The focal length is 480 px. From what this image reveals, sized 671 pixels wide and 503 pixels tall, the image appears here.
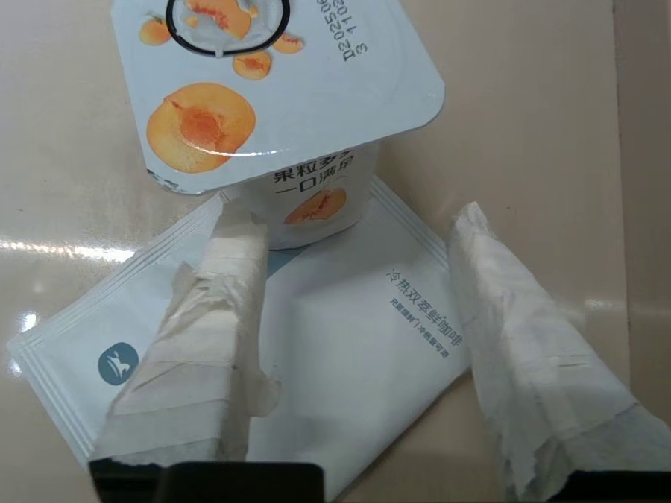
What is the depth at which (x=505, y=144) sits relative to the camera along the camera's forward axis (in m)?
0.17

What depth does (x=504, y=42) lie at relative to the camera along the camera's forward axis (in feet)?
0.60

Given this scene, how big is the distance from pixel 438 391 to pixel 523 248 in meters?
0.05

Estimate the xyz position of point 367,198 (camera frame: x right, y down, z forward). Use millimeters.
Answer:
(10, -16, 150)

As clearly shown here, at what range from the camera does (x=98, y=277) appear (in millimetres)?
157

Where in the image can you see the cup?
(278, 101)

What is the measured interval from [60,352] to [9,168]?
7.2 cm

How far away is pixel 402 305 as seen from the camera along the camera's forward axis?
14.8cm

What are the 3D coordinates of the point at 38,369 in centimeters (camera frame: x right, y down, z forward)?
(-9.1, 3.6, 14.4)

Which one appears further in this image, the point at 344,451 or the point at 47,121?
the point at 47,121

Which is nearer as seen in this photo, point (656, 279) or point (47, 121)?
point (656, 279)

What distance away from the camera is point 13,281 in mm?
156

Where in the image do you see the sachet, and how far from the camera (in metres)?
(300, 339), 0.145 metres

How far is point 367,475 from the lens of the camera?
14.1 cm

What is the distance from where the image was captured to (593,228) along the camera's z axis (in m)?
0.16

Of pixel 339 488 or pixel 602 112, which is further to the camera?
pixel 602 112

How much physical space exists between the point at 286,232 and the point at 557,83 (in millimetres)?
113

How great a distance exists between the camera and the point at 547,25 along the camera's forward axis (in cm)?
18.4

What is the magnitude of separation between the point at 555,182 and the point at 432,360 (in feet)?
0.24
